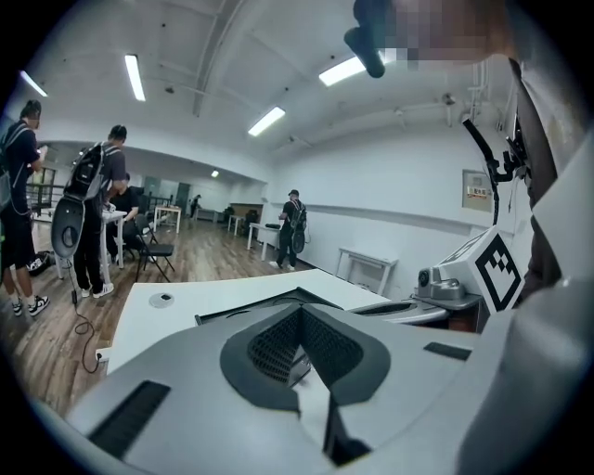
- How far away from the viewer does the spot at (272, 133) sit? Report lengths in feet.
- 10.5 ft.
- How far away from the viewer does the spot at (381, 137) sit? Report lengths in feet.
- 6.6 ft.
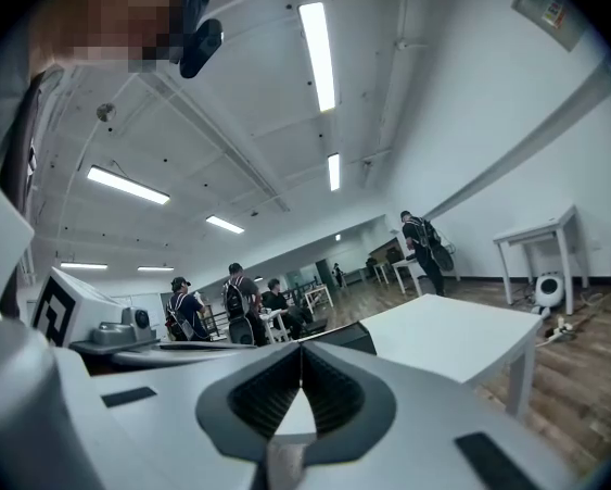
- How far away from the viewer does the spot at (329, 196) sit? Report lengths in feet.
- 15.9 ft.
- How far away from the viewer does the spot at (361, 139) sit? Report lengths in feet.
- 9.6 ft.
